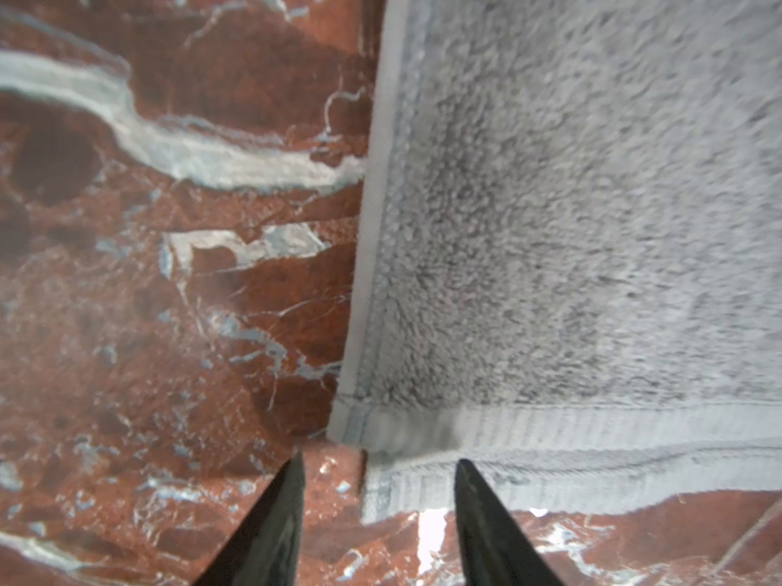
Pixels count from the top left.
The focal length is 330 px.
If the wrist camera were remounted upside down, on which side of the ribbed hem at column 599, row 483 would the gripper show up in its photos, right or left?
Right
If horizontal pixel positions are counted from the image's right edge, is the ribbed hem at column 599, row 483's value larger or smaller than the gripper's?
Smaller
